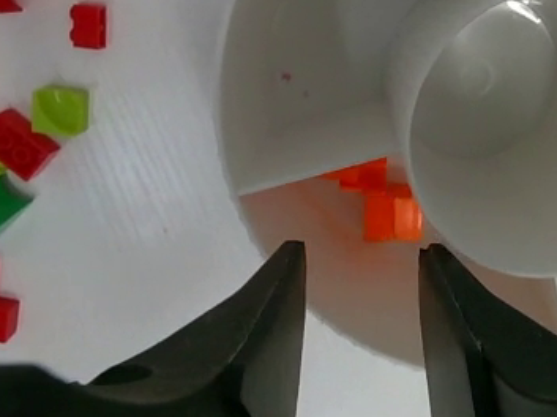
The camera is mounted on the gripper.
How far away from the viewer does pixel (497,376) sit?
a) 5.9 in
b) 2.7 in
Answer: b
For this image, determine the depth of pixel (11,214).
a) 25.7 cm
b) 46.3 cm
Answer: a
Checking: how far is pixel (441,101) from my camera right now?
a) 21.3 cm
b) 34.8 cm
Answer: a
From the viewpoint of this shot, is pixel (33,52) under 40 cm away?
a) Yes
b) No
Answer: a
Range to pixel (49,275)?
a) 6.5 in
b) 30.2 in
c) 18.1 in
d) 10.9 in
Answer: d
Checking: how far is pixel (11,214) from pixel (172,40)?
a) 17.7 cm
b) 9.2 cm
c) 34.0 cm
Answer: b
